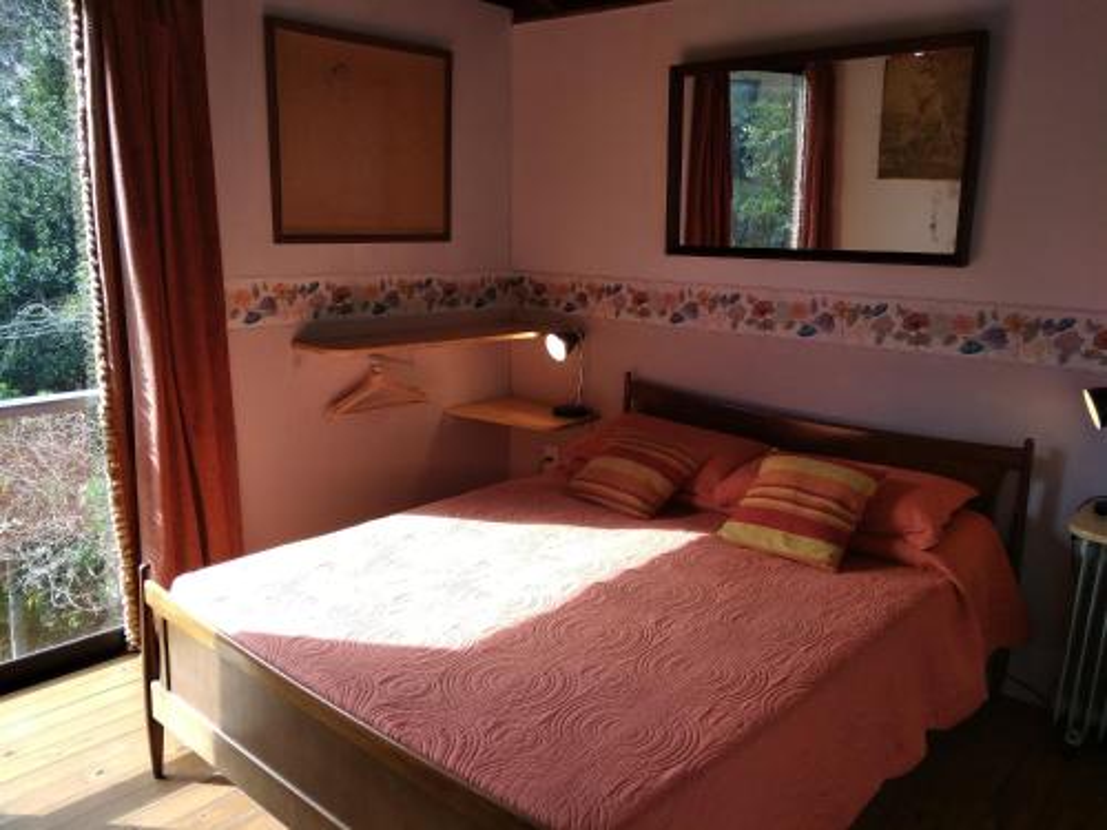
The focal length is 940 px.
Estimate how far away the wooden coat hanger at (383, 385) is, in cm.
360.4
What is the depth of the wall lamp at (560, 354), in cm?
380.1
